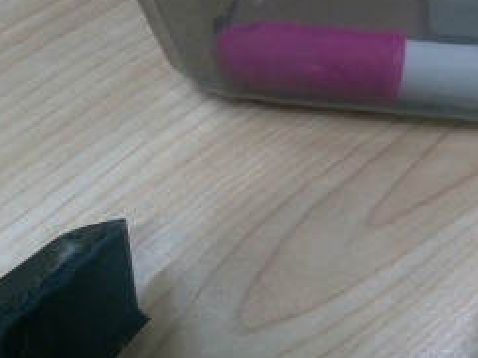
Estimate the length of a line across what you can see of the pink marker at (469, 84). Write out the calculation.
Real span ≈ 1.5 cm
Opposite edges: (467, 110), (474, 45)
Apparent span = √((474 − 467)² + (110 − 45)²) = 65 px
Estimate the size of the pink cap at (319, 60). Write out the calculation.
Real span ≈ 4.5 cm
Opposite edges: (218, 51), (401, 69)
Apparent span = √((401 − 218)² + (69 − 51)²) = 184 px
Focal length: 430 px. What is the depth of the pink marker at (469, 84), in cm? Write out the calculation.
Distance from the camera = focal length × real span / apparent span = 430 × 1.5 / 65 = 9.9 cm
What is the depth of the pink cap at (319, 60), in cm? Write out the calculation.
Distance from the camera = focal length × real span / apparent span = 430 × 4.5 / 184 = 10.5 cm
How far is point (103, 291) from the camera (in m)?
0.074
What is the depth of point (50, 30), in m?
0.134
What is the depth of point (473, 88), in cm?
10.5
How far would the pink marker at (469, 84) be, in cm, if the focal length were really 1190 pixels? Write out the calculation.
Distance from the camera = focal length × real span / apparent span = 1190 × 1.5 / 65 = 27.5 cm
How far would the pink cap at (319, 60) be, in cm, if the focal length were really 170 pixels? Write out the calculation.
Distance from the camera = focal length × real span / apparent span = 170 × 4.5 / 184 = 4.2 cm
